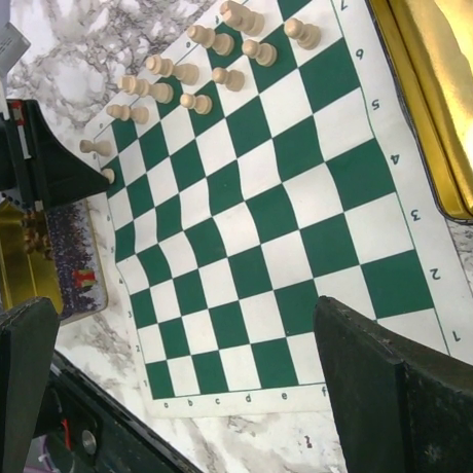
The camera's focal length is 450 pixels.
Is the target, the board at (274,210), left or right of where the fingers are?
right
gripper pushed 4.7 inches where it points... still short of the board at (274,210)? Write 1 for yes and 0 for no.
1
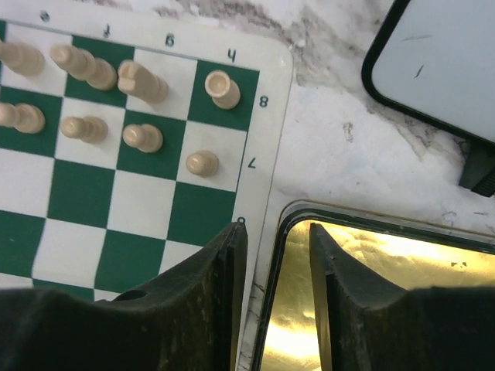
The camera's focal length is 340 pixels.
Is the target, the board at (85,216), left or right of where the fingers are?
left
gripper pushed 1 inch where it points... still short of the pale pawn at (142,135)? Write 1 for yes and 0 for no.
1
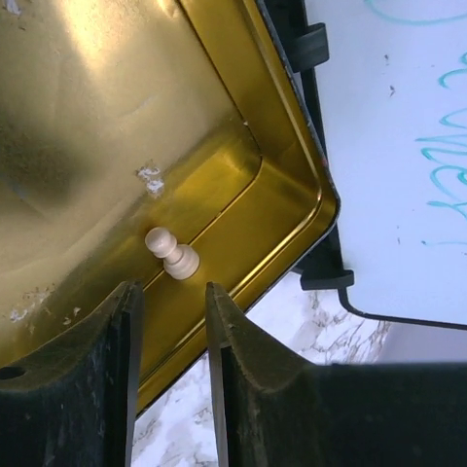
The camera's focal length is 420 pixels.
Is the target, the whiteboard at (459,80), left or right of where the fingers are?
right
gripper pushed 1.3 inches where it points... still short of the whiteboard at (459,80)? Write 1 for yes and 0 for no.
1
